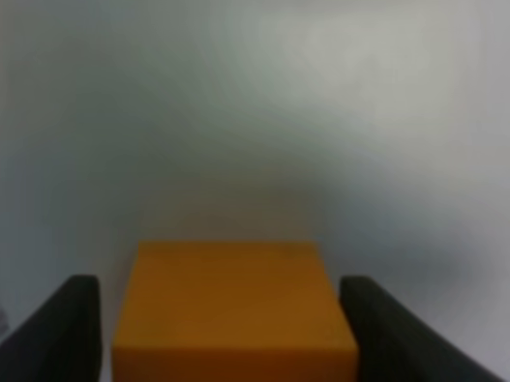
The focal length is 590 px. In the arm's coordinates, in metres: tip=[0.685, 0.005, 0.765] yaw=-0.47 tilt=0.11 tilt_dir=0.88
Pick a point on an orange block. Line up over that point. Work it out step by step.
Orange block: pixel (214, 311)
Spot straight below the gripper: (221, 296)
Gap right in the image ≈ -0.003 m
Gap up in the image ≈ 0.005 m (measured parallel to the ground, though from here the point appears below the landing spot)
Image right, in the arm's axes = (cos(yaw), sin(yaw)) = (cos(-0.47), sin(-0.47)) = (0.892, -0.453)
Image up, in the arm's axes = (-sin(yaw), cos(yaw)) = (0.453, 0.892)
Move = gap right · image right + gap up · image up = -0.003 · (0.892, -0.453) + 0.005 · (0.453, 0.892) = (0.000, 0.006) m
Goal = tip + move = (0.685, 0.005) + (0.000, 0.006) = (0.685, 0.011) m
Length of the move = √(0.000² + 0.006²) = 0.006 m
Lined up before moving (within 0.02 m)? 0.006 < 0.02, so yes
